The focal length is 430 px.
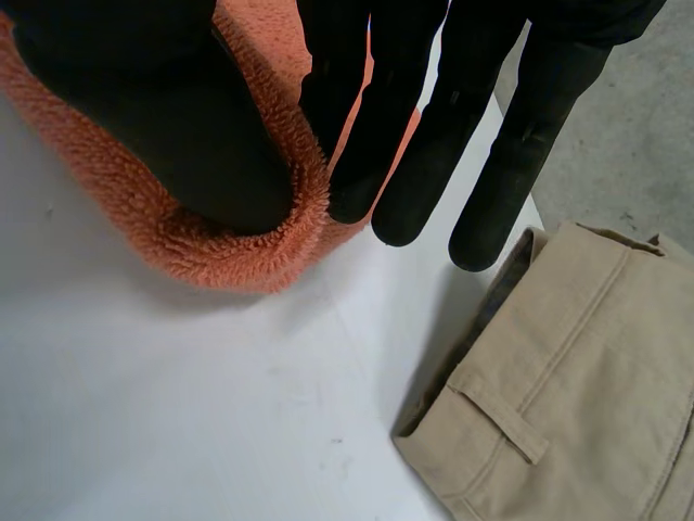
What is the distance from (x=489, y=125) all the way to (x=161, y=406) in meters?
0.535

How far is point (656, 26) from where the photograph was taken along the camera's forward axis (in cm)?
52.4

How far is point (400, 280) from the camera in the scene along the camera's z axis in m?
0.260

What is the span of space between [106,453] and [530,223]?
1.899 ft

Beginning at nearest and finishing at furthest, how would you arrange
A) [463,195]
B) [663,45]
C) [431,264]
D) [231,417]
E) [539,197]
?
[231,417] < [431,264] < [463,195] < [663,45] < [539,197]

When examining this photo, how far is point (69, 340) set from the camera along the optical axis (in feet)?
0.395

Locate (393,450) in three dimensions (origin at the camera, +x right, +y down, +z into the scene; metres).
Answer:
(0.025, 0.096, 0.210)

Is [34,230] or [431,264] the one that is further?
[431,264]

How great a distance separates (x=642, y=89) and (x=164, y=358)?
654 mm

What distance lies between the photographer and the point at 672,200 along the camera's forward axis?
0.562 meters

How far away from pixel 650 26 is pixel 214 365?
0.657 m

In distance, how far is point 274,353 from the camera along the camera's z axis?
6.68 inches

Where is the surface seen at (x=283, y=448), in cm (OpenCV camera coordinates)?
(-2.3, 7.3, 16.1)

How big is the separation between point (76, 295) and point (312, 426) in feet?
0.332

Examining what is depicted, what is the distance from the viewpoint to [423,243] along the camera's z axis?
0.976ft

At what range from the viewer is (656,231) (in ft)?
1.910

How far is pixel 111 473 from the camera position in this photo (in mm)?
122

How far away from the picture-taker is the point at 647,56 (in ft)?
1.758

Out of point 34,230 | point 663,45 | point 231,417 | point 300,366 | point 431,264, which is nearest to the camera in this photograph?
point 34,230

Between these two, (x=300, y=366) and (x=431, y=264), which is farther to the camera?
(x=431, y=264)

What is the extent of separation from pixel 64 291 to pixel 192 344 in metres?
0.042

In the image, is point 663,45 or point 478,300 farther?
point 663,45

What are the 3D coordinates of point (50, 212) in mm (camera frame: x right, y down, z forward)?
(-86, -13, 124)
